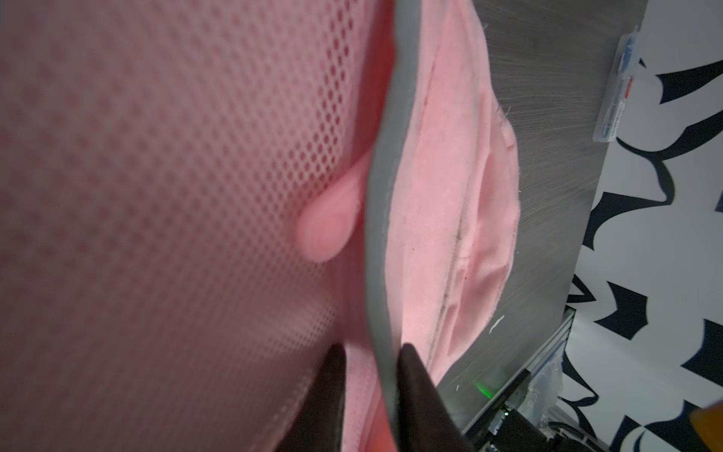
distance camera the surface at (313, 413)
Use m.
0.062 metres

Depth estimate for the surface at (325, 374), please. Use m.
0.075 metres

How much distance separates the camera from the surface at (643, 316) (m)?
0.473 metres

Measured from the camera, is the surface at (470, 430) farther than the surface at (630, 359)?
No

The surface at (658, 173) is how far from the camera (m)?
0.421 metres

What's the distance to the surface at (630, 222) from the camera position (m)?
0.462 metres

The surface at (643, 316) is how far from the surface at (630, 222) (m)?
0.170 metres

